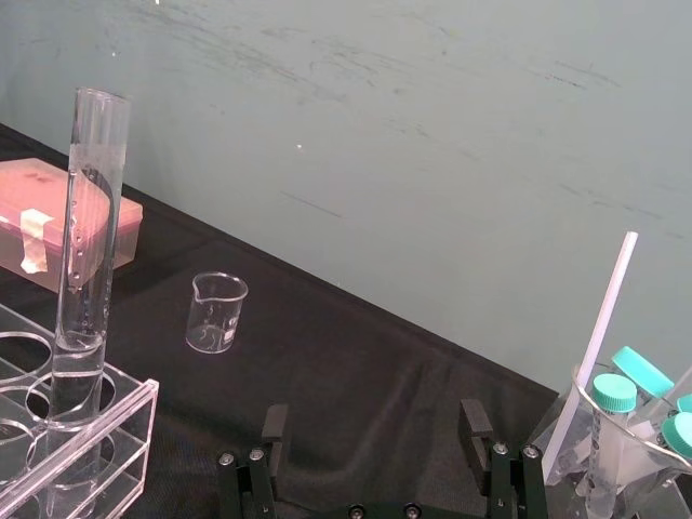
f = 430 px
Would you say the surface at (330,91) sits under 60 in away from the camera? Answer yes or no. Yes.
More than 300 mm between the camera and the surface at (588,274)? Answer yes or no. Yes.
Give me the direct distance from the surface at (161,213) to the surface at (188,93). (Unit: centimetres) 38.2 cm.
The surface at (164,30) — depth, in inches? 29.1 in.
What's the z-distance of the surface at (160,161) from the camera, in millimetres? 837 mm.
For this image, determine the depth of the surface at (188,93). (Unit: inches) 30.1 in.
